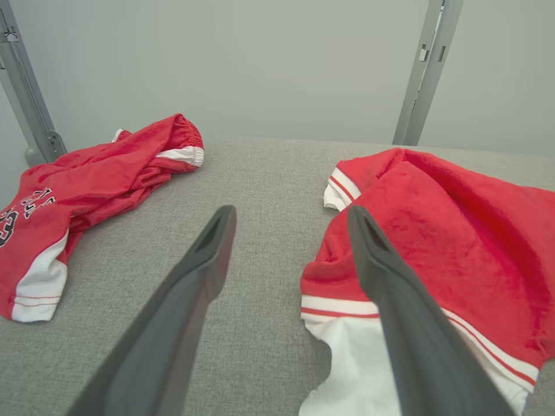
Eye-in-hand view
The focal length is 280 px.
Estimate the distance between the camera and the spot at pixel <143, 111>. Answer in a sentence.
In this image, the depth of the spot at pixel <143, 111> is roughly 73.7 centimeters.
which of the spot at pixel <440, 41> and the spot at pixel <259, 311> does the camera see from farther away
Answer in a sentence.
Of the spot at pixel <440, 41> and the spot at pixel <259, 311>, the more remote from the camera is the spot at pixel <440, 41>.
In this picture, how far from the camera is the spot at pixel <27, 113>? Answer in a sentence.
The photo places the spot at pixel <27, 113> at a depth of 64.9 centimeters.
For this image, is the camera closer to the spot at pixel <508, 48> or not, when compared with the spot at pixel <181, 323>? (Y/N)
N
How far is it from the spot at pixel <508, 48> over to the spot at pixel <259, 311>? Answer in a sentence.
The real-world distance between the spot at pixel <508, 48> and the spot at pixel <259, 311> is approximately 83.2 centimeters.
How far does the camera sit from the spot at pixel <35, 93>? Answer in a sentence.
From the viewpoint of this photo, the spot at pixel <35, 93> is 69.9 centimeters away.
What is the distance between the spot at pixel <181, 323> and the spot at pixel <27, 113>, measured point to point? Answer in a sentence.
The distance of the spot at pixel <181, 323> from the spot at pixel <27, 113> is about 86.1 centimeters.
